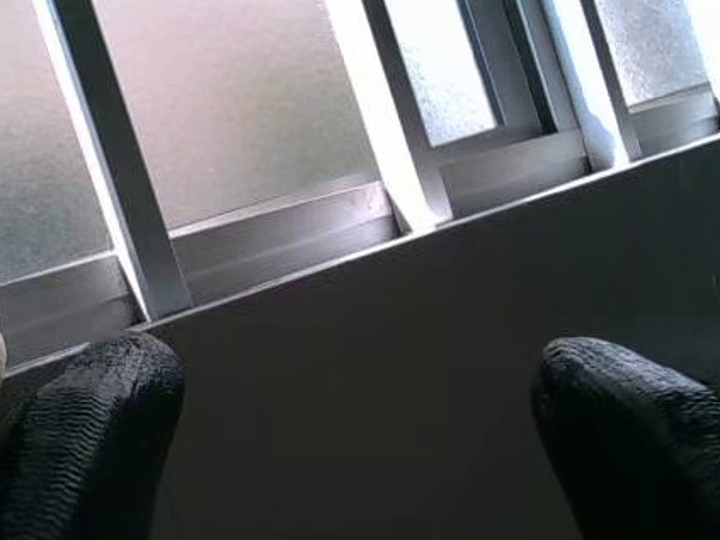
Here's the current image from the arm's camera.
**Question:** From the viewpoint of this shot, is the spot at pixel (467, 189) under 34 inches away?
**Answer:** yes

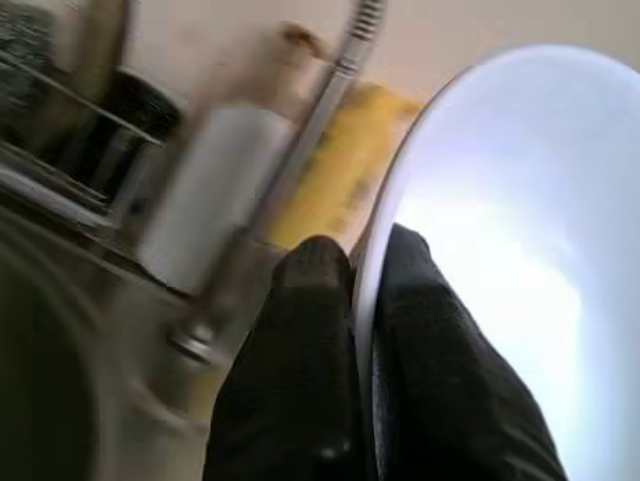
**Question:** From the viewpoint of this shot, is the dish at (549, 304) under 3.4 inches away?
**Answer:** no

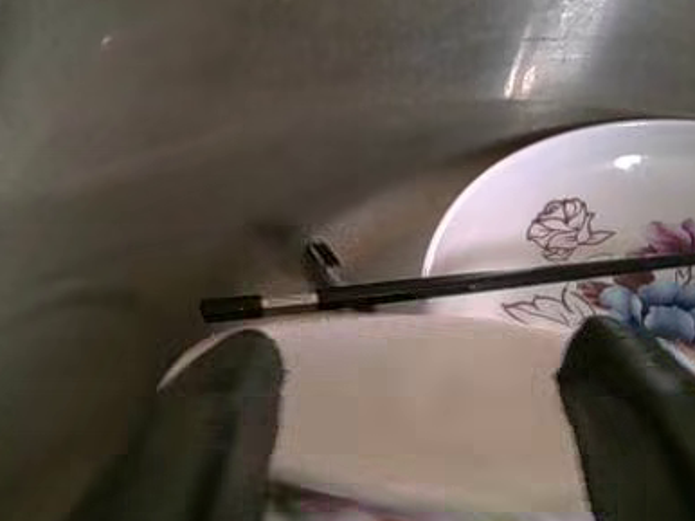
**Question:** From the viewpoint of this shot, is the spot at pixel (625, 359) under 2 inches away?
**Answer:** no

